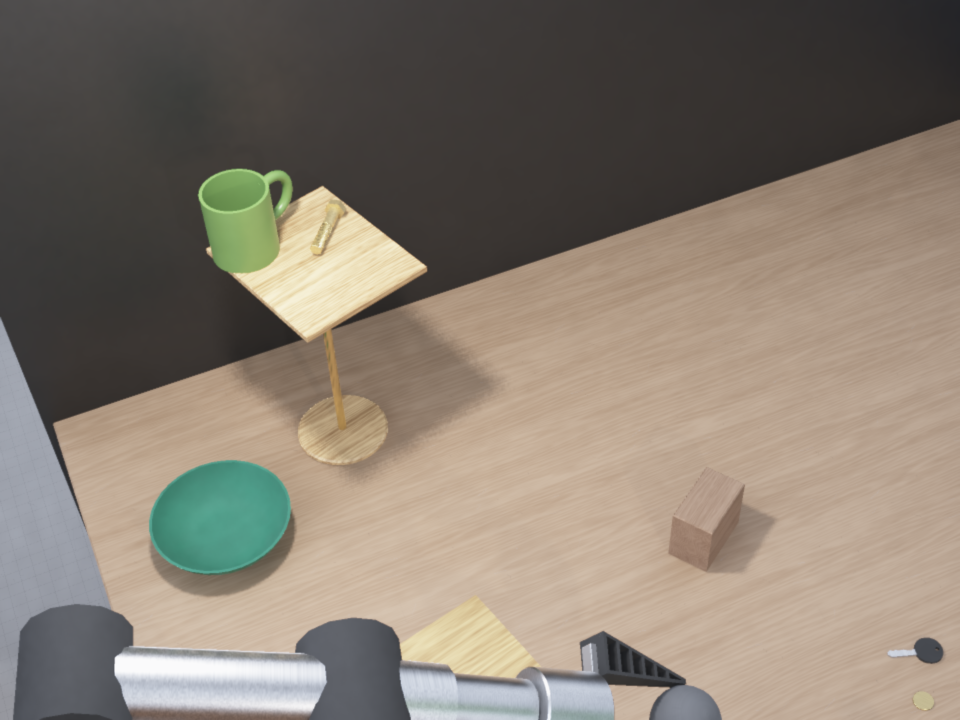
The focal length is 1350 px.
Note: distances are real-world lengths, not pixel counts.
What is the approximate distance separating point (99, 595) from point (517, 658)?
1.407m

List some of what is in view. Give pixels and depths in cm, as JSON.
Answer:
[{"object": "bowl", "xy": [220, 517], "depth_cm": 145.7}, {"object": "mug", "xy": [247, 228], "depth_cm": 129.8}]

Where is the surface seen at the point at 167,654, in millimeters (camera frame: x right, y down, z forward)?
(-214, 202, 927)

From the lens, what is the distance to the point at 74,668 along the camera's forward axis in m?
0.889

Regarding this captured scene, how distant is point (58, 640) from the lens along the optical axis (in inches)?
35.59

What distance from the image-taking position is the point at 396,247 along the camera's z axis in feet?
4.450

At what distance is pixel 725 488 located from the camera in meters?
1.383

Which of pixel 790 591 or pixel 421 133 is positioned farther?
pixel 421 133

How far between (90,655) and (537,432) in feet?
2.358

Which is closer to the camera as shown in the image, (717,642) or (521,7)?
(717,642)

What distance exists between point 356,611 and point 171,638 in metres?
0.186

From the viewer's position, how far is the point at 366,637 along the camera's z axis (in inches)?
37.92

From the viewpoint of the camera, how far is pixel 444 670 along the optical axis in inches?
38.92

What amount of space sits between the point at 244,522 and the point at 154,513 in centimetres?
9.5

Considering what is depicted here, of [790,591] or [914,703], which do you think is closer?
[914,703]

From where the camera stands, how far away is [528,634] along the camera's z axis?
134.8cm

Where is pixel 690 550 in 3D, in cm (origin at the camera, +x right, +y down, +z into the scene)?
(21.5, 19.5, 138.3)

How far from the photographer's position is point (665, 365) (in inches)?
62.88
